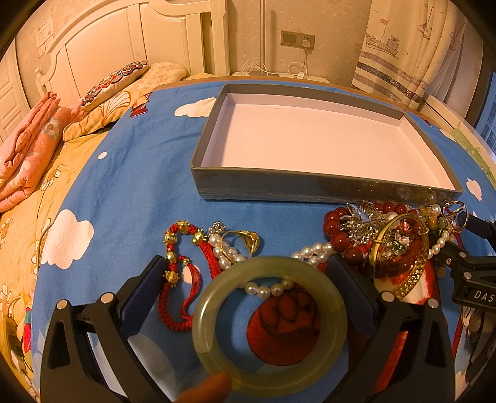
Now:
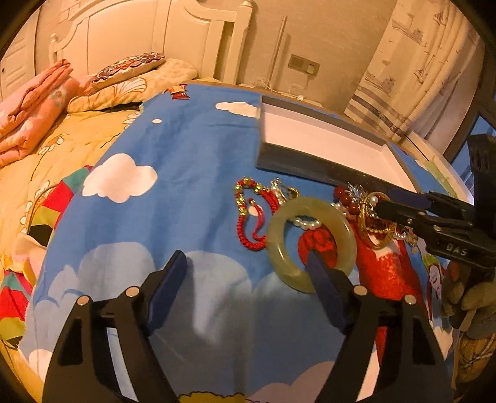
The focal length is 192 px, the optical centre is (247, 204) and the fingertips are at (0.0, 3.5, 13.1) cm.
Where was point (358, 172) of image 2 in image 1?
[362, 181]
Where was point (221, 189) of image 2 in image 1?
[149, 245]
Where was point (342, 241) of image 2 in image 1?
[322, 314]
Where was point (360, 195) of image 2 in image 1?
[370, 217]
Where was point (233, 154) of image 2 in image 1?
[174, 185]
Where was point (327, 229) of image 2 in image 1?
[303, 291]
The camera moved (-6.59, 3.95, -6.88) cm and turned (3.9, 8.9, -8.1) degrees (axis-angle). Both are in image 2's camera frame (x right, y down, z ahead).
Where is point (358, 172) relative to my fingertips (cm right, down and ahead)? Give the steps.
Match in image 1: (362, 181)
Lens distortion: too large to triangulate
Estimated depth: about 19.4 cm
Right of the camera: about 12.9 cm
Down from the camera: about -3.7 cm
From the fingertips = (right, down, depth) - fingertips = (12.9, -3.7, 19.4) - (0.0, 3.5, 13.1) = (12.9, -7.2, 6.3) cm
Between the fingers? no
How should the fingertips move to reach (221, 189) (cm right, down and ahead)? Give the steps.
Match in image 1: (149, 245)
Lens distortion: too large to triangulate
Estimated depth: about 17.4 cm
Right of the camera = (x - centre x) * depth / focal length = (221 - 247) * 17.4 / 192 = -2.4 cm
Down from the camera = (y - centre y) * depth / focal length = (189 - 204) * 17.4 / 192 = -1.4 cm
From the fingertips = (right, down, depth) - fingertips = (-2.4, -1.4, 17.4) - (0.0, 3.5, 13.1) = (-2.4, -4.9, 4.3) cm
Between the fingers? no
